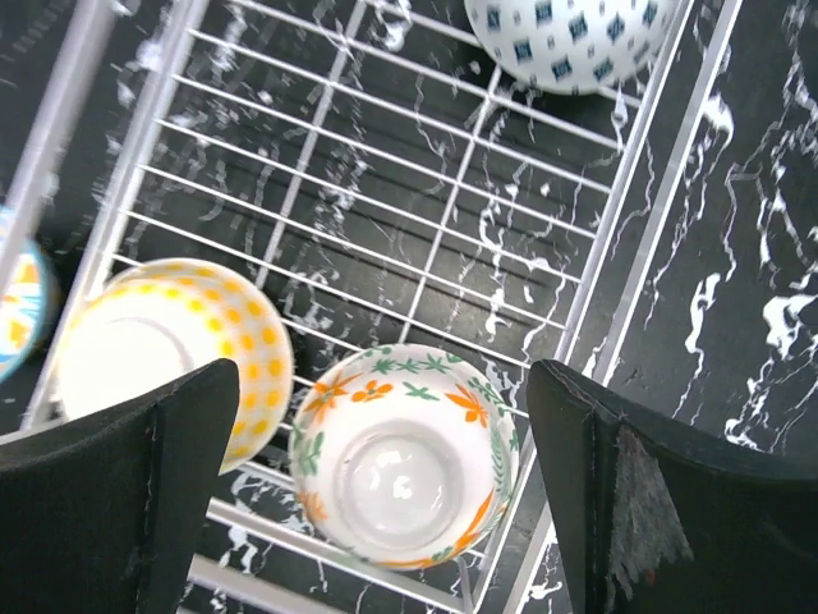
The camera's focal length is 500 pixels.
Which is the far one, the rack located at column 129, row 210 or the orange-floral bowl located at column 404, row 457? the rack
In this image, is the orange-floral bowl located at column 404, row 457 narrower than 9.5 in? yes
